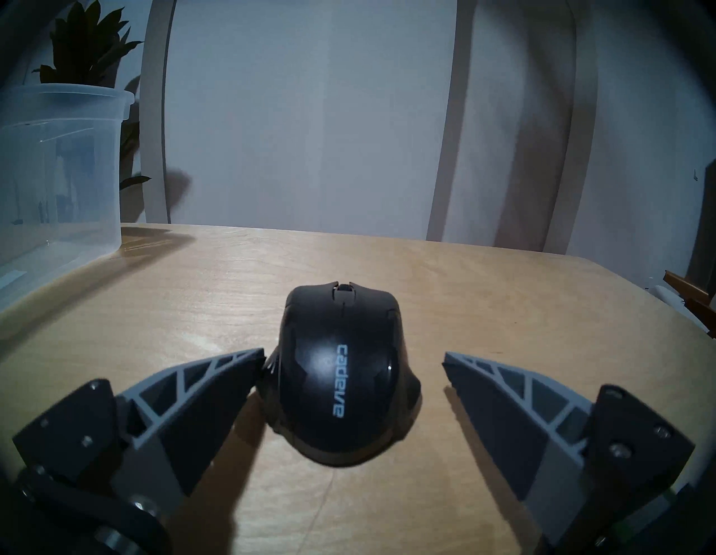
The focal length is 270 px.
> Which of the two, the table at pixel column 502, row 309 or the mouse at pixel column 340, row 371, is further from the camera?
The table.
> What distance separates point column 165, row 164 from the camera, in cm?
122.9 cm.
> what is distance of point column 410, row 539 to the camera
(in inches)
2.7 in.
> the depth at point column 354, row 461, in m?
0.095 m.
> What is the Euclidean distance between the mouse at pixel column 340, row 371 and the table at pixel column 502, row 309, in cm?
17.7 cm.
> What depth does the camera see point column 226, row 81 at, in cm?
111.8 cm.
